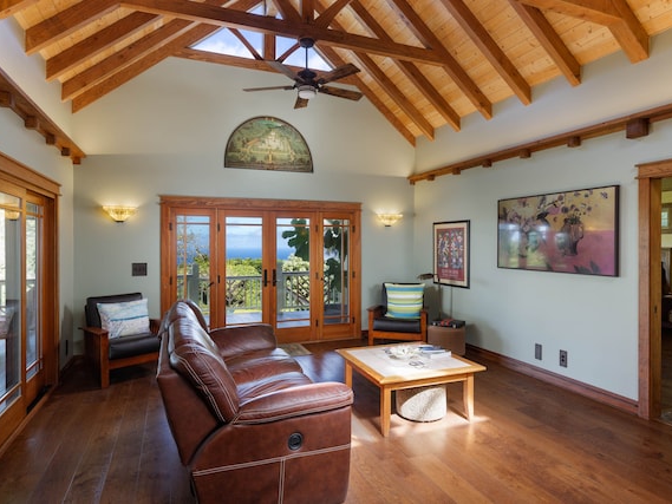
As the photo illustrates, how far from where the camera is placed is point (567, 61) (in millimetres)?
3950

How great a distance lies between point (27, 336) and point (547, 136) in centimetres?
547

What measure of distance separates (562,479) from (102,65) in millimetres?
5501

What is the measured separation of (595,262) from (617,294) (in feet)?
1.11

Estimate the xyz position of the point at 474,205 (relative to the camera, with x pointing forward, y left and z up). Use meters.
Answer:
(5.46, -1.85, 0.62)

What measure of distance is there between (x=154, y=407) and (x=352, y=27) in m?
5.00

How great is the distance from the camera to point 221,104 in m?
5.61

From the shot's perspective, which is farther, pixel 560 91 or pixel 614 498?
pixel 560 91

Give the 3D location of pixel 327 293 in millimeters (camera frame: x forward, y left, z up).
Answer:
(6280, 130, -641)

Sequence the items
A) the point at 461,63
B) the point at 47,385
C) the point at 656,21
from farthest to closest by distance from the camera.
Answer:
the point at 461,63, the point at 47,385, the point at 656,21

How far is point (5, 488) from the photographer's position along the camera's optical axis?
2.42m

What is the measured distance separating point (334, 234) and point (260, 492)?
176 inches

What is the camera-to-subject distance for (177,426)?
6.52ft

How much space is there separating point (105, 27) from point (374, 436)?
435 centimetres

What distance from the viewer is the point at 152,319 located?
197 inches

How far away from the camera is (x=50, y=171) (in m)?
4.02

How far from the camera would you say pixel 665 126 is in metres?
3.36

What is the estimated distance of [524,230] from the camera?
4655 millimetres

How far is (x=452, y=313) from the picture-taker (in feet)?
19.4

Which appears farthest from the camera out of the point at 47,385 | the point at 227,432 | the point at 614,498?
the point at 47,385

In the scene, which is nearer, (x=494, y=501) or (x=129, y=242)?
(x=494, y=501)

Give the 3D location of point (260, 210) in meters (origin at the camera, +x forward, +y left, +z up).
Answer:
(5.83, 1.09, 0.60)
